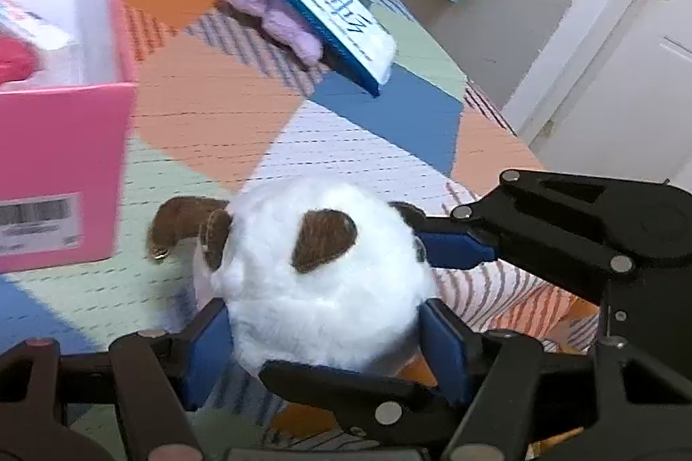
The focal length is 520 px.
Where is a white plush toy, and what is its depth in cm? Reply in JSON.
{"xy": [322, 275], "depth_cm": 14.4}
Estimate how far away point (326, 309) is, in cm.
14.2
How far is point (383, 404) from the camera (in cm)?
12.8
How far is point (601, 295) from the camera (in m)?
0.145
